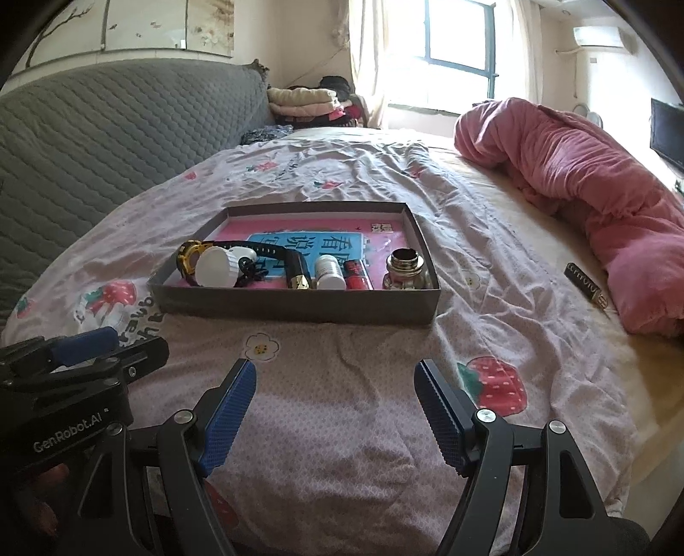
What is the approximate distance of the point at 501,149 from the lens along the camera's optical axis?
0.650 meters

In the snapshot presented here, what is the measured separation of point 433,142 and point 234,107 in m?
1.102

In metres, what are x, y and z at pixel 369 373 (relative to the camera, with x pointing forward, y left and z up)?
(0.202, -0.026, -0.063)

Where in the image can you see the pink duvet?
(598, 197)

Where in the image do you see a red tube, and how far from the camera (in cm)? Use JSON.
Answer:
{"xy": [357, 278], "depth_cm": 26.1}

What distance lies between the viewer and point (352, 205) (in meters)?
0.398

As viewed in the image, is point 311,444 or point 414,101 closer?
point 311,444

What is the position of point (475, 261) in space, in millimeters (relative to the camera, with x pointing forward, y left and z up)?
(320, -186, 43)

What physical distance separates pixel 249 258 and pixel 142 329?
0.151 m

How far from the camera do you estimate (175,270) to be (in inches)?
11.46

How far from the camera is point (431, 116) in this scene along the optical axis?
7.430ft

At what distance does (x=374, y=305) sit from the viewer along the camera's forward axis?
0.731ft

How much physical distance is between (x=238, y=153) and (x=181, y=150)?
0.905ft

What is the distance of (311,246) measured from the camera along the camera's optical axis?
340mm

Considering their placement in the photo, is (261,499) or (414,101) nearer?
(261,499)

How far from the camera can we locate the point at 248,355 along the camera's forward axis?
21.8cm

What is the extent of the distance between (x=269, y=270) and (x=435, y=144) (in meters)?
1.235

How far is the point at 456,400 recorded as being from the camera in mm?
80

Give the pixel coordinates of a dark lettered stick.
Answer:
(585, 285)

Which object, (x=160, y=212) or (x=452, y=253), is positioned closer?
(x=452, y=253)
